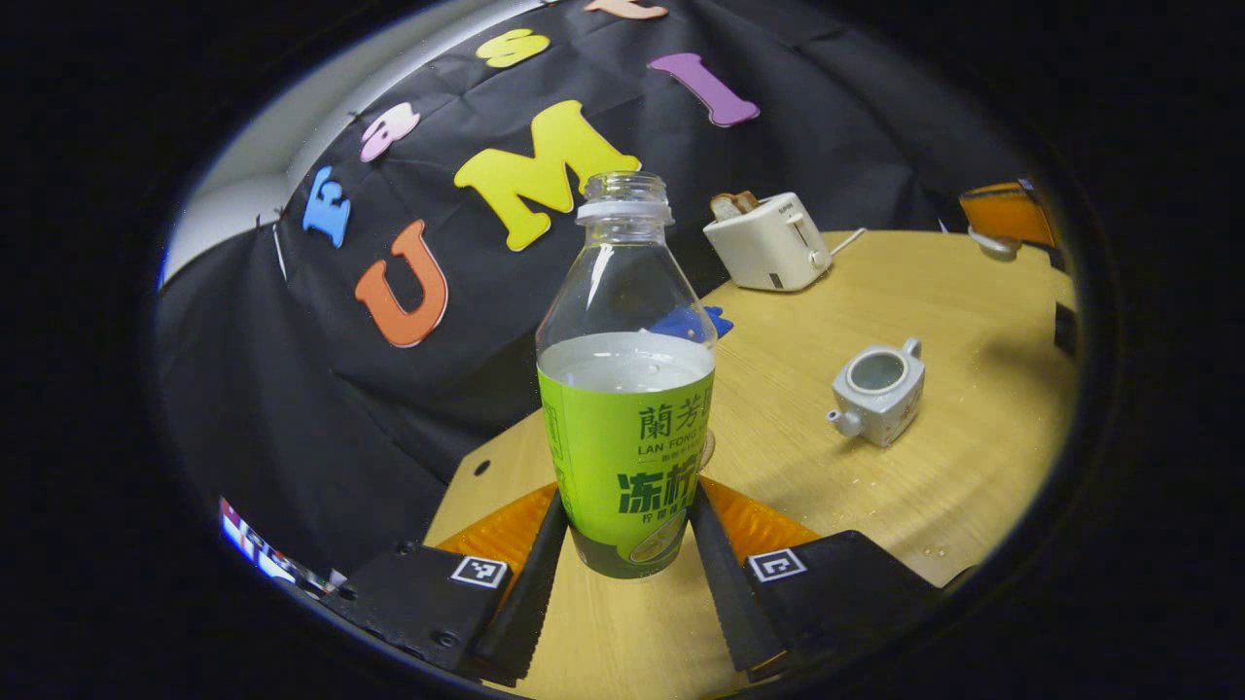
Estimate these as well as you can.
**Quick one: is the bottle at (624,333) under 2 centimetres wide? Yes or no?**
no

